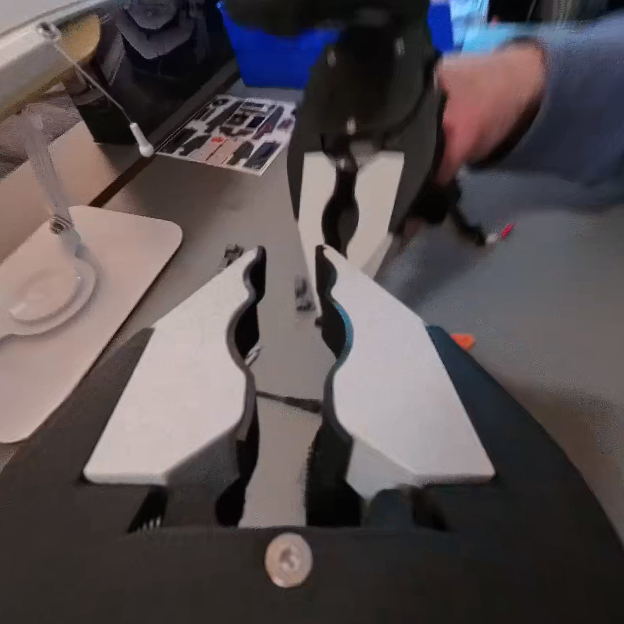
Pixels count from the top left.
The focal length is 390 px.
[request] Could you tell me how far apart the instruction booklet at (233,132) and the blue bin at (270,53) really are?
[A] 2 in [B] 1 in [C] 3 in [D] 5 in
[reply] D
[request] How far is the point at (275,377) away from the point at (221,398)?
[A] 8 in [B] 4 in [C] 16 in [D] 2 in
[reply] A
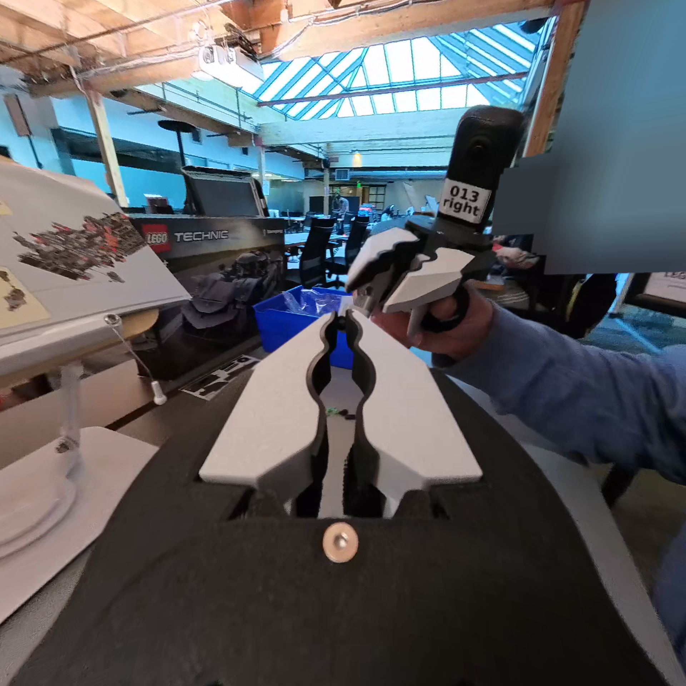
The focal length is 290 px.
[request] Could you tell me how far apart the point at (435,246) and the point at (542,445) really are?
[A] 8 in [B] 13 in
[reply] B
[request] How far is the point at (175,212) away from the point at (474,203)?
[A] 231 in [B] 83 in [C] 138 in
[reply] C
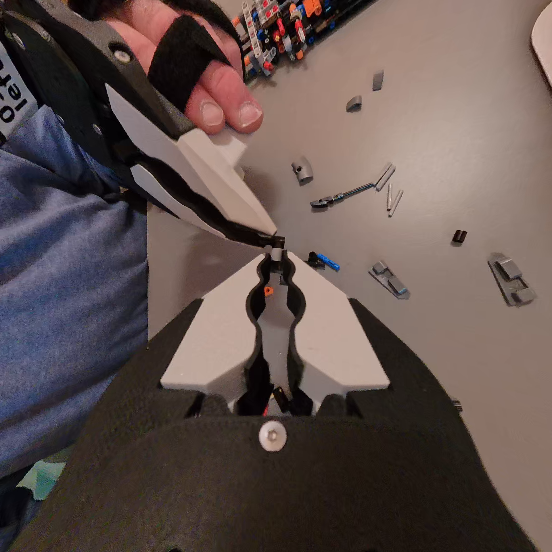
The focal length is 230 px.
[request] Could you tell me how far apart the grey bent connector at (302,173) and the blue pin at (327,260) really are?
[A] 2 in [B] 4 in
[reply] B
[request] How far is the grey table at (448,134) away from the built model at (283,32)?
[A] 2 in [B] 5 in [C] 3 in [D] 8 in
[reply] D
